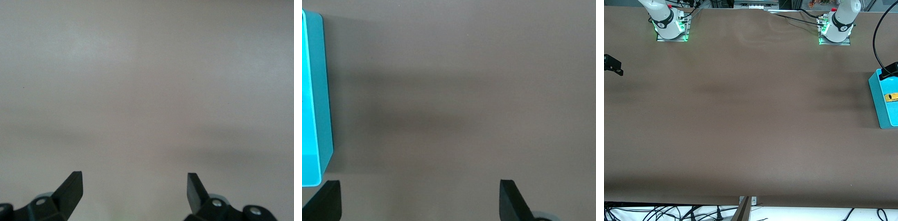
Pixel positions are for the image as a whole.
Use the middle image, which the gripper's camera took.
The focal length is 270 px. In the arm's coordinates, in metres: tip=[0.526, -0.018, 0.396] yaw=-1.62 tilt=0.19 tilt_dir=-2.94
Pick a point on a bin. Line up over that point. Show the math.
Bin: pixel (318, 93)
Where the gripper would land: (422, 60)
Error right in the picture ≈ -0.188 m
Error up in the picture ≈ -0.039 m
Picture right, in the arm's axes = (cos(yaw), sin(yaw)) = (cos(-1.62), sin(-1.62)) = (-0.049, -0.999)
Picture up, in the arm's axes = (-sin(yaw), cos(yaw)) = (0.999, -0.049)
Move = error right × picture right + error up × picture up = -0.188 × (-0.049, -0.999) + (-0.039) × (0.999, -0.049) = (-0.030, 0.190) m
Target = tip + move = (0.526, -0.018) + (-0.030, 0.190) = (0.496, 0.172) m
Distance to move = √((-0.030)² + 0.190²) = 0.192 m
Lined up before the move (within 0.02 m)? 0.192 ≥ 0.02, so no
